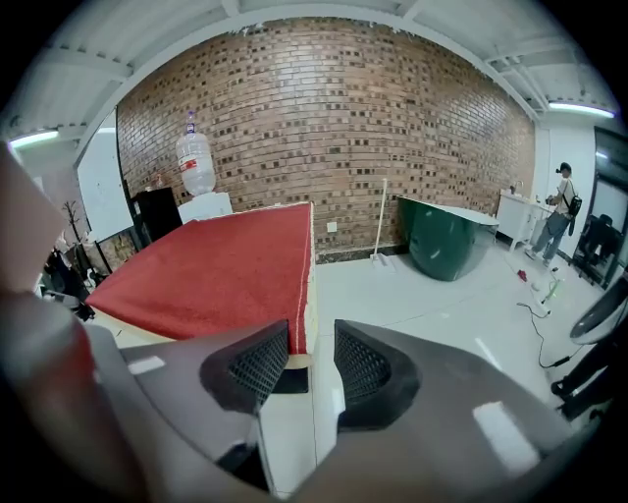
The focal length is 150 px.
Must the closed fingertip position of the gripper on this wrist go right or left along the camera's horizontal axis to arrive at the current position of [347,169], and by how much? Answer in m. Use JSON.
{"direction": "right", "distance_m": 0.308}

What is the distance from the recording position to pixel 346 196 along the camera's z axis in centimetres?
126.4

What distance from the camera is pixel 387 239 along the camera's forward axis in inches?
58.29

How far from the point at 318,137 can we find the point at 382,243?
3.882 feet

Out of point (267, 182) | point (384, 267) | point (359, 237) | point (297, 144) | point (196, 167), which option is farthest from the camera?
point (359, 237)

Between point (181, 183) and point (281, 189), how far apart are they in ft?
3.35

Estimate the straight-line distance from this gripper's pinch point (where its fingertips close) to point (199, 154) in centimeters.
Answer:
125.2

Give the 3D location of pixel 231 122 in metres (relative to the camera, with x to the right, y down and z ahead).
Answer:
(-0.667, -1.052, 0.904)

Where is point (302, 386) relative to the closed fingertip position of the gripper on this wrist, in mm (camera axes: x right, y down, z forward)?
(-40, 617, 472)

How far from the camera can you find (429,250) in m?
1.05

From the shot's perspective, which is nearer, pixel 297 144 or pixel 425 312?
pixel 425 312

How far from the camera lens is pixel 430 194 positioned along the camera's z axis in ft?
4.12

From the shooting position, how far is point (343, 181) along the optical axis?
1.20 m

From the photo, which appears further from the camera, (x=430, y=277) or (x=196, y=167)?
(x=430, y=277)

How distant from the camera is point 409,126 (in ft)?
3.13

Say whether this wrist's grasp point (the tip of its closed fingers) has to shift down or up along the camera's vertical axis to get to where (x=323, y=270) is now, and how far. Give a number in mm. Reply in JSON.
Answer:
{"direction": "down", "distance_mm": 150}

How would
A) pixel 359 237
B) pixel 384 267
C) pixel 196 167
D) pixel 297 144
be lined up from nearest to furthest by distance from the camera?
pixel 196 167, pixel 297 144, pixel 384 267, pixel 359 237

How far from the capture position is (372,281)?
1243 mm

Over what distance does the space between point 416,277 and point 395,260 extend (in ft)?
1.00

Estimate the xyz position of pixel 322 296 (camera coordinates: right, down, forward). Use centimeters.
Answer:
(8.1, 37.2, 117.2)

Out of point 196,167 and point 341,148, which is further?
point 341,148

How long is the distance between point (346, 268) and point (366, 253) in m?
0.28

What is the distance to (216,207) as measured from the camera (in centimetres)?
93.4

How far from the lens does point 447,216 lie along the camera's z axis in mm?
810

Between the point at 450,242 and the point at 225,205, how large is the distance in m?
1.76

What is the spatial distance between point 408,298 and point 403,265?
452mm

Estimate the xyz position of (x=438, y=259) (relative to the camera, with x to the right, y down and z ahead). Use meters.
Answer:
(1.038, 0.079, 1.011)
